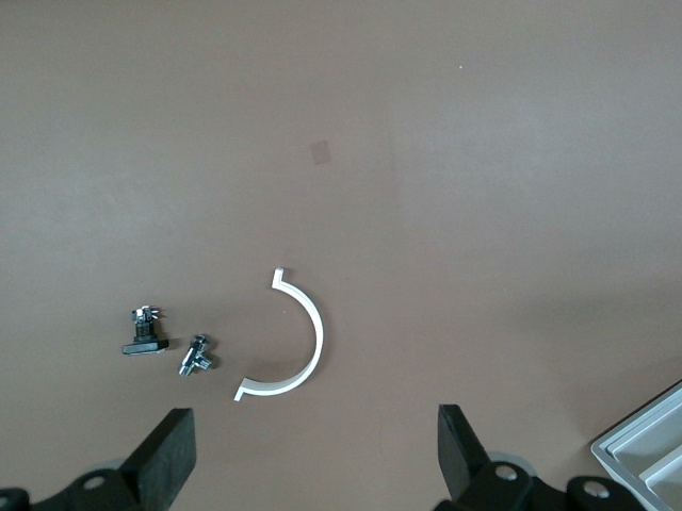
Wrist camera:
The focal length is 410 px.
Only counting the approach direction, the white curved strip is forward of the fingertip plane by 15.8 inches.
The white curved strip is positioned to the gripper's left.
